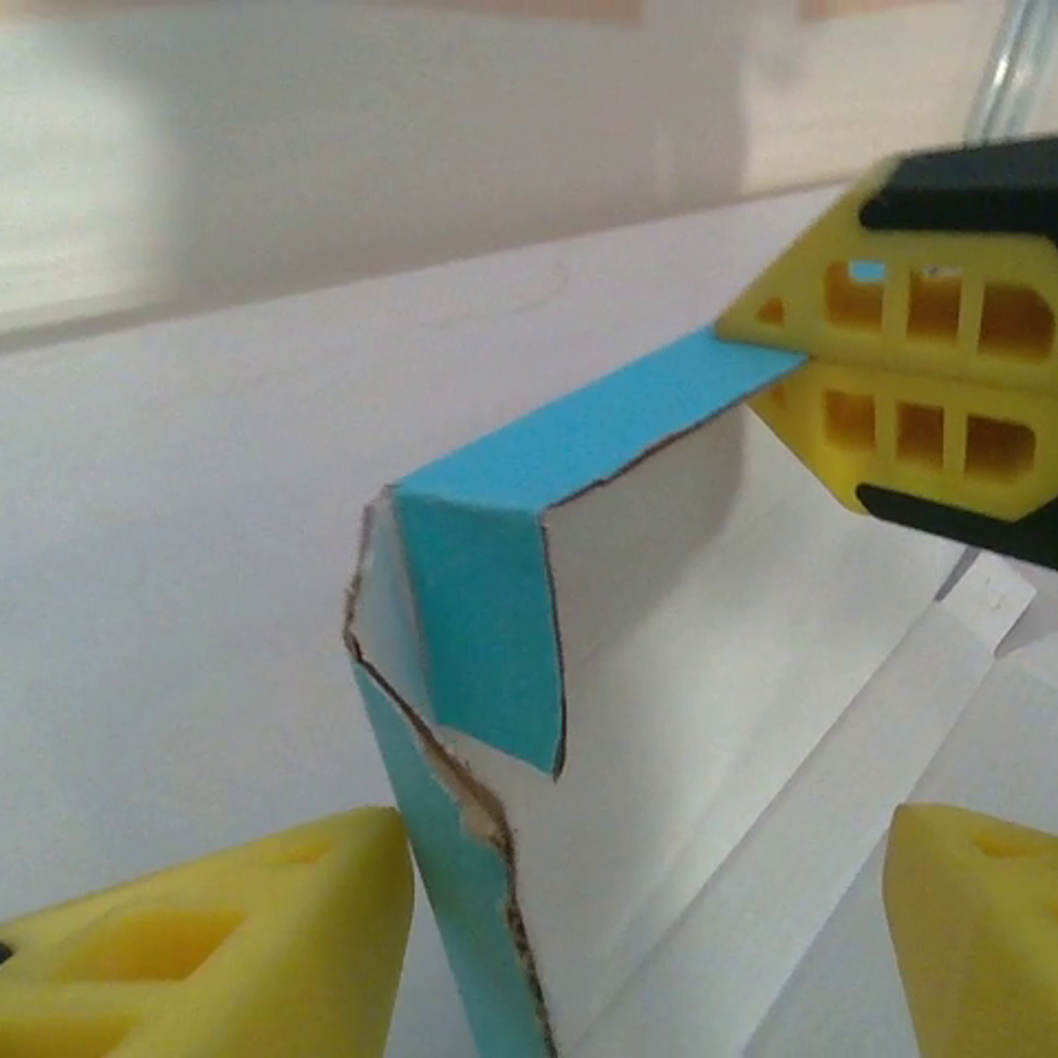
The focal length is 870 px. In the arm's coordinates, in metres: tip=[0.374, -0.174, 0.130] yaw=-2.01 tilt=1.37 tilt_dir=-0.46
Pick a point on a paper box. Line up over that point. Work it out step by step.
Paper box: pixel (479, 571)
Spot straight below the gripper: below the image
Gap right in the image ≈ -0.021 m
Gap up in the image ≈ 0.020 m
Image right, in the arm's axes = (cos(yaw), sin(yaw)) = (cos(-2.01), sin(-2.01)) = (-0.425, -0.905)
Image up, in the arm's axes = (-sin(yaw), cos(yaw)) = (0.905, -0.425)
Move = gap right * image right + gap up * image up = -0.021 * (-0.425, -0.905) + 0.020 * (0.905, -0.425) = (0.027, 0.011) m
Goal = tip + move = (0.374, -0.174) + (0.027, 0.011) = (0.401, -0.163) m
Distance to move = sqrt(0.027^2 + 0.011^2) = 0.029 m
Lined up before moving (within 0.02 m)? 0.029 >= 0.02, so no
